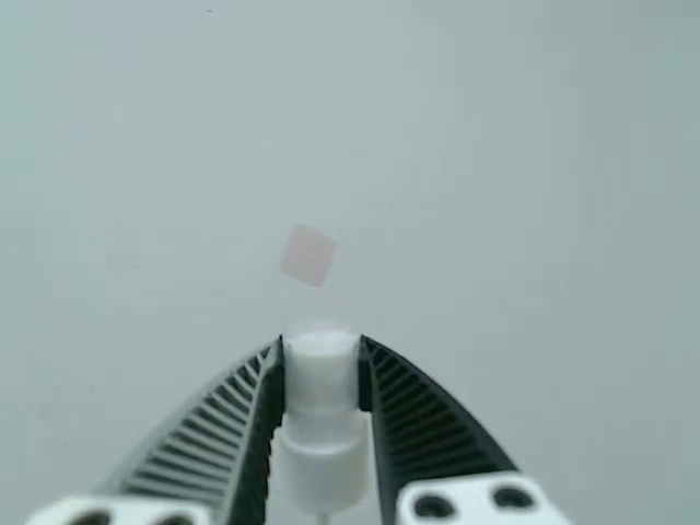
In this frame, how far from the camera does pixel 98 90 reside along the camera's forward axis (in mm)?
390

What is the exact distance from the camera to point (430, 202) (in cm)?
42.5

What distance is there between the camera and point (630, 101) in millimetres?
431

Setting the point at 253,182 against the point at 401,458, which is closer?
the point at 401,458

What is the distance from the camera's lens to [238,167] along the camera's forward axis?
40.6 cm

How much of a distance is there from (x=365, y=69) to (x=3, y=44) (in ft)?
0.929

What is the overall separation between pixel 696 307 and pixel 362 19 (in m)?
0.396

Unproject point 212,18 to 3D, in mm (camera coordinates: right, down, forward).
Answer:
(-108, -197, 394)

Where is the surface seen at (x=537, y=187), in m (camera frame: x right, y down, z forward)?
(0.166, -0.068, 0.433)

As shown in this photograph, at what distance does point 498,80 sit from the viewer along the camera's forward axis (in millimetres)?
420

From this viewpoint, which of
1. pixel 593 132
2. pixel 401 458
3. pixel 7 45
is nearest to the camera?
pixel 401 458

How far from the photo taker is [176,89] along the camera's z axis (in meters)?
0.396

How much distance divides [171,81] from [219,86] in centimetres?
3.8

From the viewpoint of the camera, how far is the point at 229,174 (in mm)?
406

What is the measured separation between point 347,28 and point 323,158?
10.6 cm

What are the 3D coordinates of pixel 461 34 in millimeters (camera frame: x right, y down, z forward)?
(94, -193, 413)

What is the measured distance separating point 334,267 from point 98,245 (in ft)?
0.627

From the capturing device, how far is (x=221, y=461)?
3.32 inches

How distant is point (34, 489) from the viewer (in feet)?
1.334

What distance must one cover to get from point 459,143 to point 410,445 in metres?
0.369

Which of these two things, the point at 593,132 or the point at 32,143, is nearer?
the point at 32,143

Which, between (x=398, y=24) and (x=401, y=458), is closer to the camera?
(x=401, y=458)

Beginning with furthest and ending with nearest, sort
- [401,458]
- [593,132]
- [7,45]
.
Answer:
[593,132] > [7,45] > [401,458]
